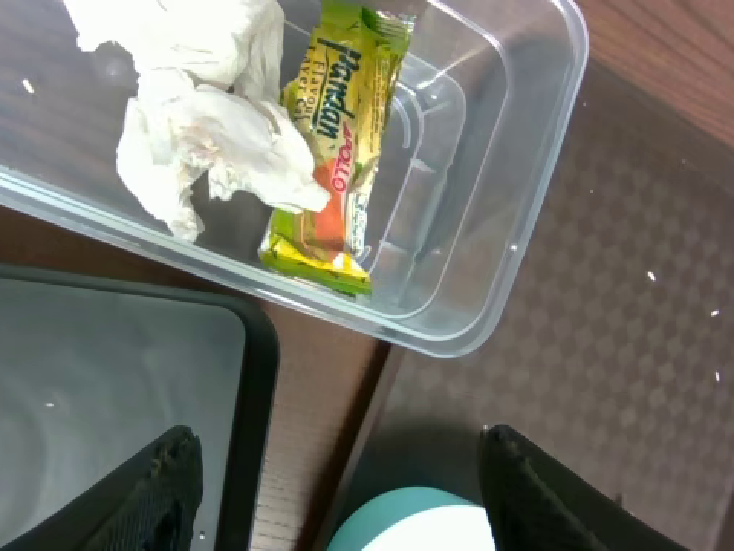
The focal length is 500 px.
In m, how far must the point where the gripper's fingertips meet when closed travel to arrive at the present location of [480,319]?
0.088

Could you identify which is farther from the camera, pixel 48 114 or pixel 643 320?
pixel 643 320

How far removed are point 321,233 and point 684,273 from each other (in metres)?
0.248

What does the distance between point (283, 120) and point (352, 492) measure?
0.623 feet

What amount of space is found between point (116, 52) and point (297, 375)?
6.81 inches

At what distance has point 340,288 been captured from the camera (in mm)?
231

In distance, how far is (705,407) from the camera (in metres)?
0.344

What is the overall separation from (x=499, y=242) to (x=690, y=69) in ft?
0.830

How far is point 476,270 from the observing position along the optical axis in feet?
0.605

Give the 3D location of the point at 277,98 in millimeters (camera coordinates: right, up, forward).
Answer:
(-40, 78, 217)

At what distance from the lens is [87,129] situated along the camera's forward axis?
212 mm

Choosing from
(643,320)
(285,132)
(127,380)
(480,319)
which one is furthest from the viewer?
(643,320)

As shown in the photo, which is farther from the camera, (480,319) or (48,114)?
(48,114)

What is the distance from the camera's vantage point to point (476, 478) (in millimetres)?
287

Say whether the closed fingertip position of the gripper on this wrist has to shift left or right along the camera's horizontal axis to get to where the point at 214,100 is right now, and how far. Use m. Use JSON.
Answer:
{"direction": "left", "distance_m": 0.050}

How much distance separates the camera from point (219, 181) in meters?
0.201

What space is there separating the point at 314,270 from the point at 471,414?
0.425 feet

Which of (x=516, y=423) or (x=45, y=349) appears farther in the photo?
(x=516, y=423)

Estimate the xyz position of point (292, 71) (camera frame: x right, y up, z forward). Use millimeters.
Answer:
(-35, 96, 231)

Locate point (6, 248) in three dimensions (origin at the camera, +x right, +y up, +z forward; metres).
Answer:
(-0.157, 0.012, 0.206)

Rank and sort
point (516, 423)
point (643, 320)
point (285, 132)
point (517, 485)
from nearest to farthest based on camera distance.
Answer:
point (517, 485) → point (285, 132) → point (516, 423) → point (643, 320)

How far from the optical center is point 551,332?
299 mm

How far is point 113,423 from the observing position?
0.222 metres

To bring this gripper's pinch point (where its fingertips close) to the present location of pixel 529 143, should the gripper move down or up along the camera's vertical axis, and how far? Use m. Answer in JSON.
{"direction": "up", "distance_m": 0.081}

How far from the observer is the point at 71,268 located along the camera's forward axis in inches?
8.45

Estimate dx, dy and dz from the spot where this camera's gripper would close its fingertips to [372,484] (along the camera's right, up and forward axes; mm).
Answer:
(9, -78, 171)

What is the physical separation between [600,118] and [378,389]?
8.15 inches
